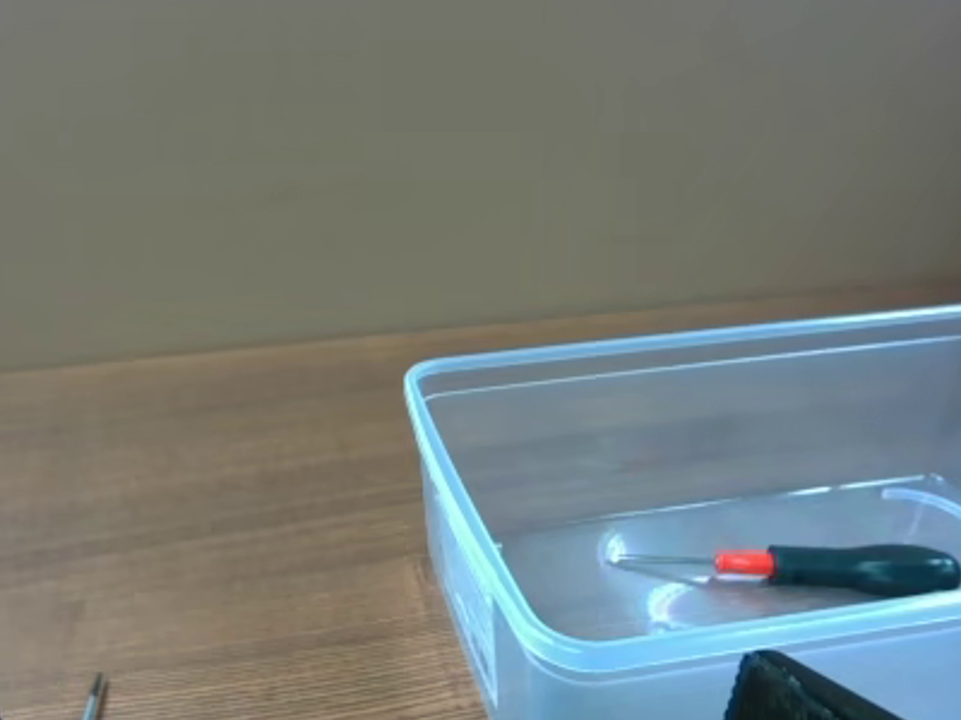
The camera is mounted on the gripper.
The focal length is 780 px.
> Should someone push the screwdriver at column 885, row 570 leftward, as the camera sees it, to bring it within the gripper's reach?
Yes.
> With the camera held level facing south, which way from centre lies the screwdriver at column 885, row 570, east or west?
West.
